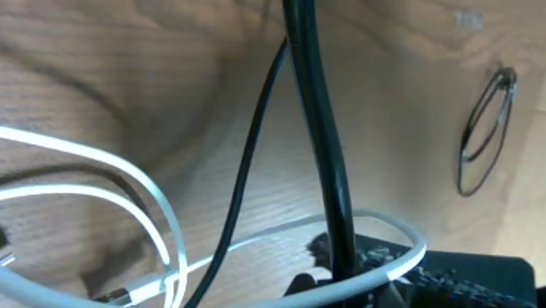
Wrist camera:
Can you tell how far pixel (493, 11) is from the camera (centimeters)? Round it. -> ~48 cm
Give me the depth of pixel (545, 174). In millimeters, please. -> ~832 mm
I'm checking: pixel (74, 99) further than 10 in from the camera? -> No
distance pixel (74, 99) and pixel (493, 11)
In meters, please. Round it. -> ~0.45 m
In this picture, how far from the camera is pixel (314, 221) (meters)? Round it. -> ~0.32 m
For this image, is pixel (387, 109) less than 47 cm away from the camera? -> Yes
